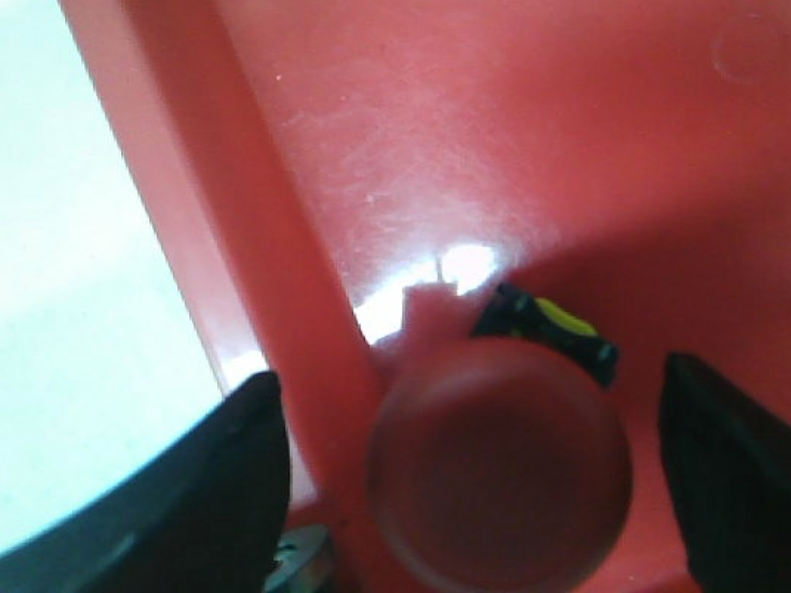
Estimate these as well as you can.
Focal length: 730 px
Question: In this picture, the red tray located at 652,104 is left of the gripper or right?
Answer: right

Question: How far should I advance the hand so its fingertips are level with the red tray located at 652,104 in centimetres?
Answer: 7.7 cm

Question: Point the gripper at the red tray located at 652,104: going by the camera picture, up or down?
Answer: up

